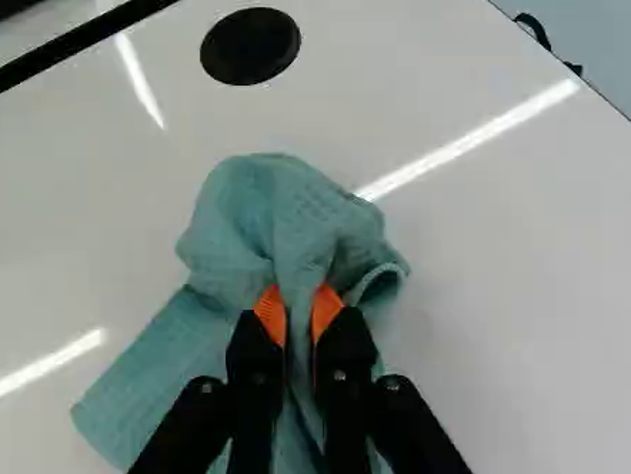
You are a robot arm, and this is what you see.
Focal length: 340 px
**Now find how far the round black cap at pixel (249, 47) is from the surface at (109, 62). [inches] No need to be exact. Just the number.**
5

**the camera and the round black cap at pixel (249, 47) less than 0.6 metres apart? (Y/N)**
Y

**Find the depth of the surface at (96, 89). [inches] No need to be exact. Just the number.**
12

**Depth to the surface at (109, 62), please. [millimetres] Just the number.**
305

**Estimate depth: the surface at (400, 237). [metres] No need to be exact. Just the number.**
0.23

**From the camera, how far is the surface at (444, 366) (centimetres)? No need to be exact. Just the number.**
20

